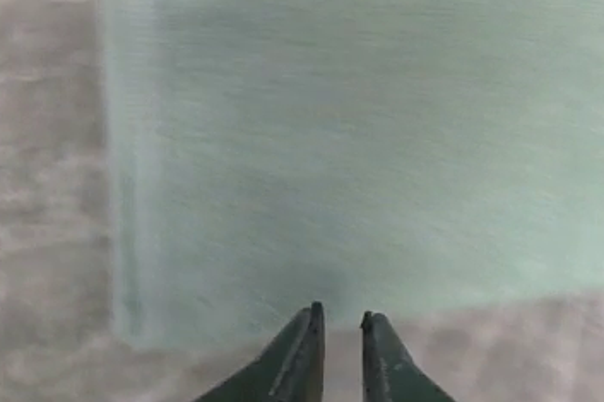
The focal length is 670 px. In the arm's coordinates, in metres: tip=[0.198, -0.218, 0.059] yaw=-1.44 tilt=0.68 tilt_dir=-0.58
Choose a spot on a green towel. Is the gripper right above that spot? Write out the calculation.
Green towel: pixel (414, 79)
Where the gripper would land: (265, 246)
Offset right in the image ≈ 0.045 m
Offset up in the image ≈ 0.045 m
Image right, in the arm's axes = (cos(yaw), sin(yaw)) = (cos(-1.44), sin(-1.44)) = (0.130, -0.991)
Image up, in the arm's axes = (-sin(yaw), cos(yaw)) = (0.991, 0.130)
Move = offset right × image right + offset up × image up = 0.045 × (0.130, -0.991) + 0.045 × (0.991, 0.130) = (0.050, -0.039) m
New position = tip + move = (0.198, -0.218) + (0.050, -0.039) = (0.248, -0.257) m
Distance to move = √(0.050² + (-0.039)²) = 0.063 m
Lined up (within 0.02 m)? 0.063 ≥ 0.02, so no
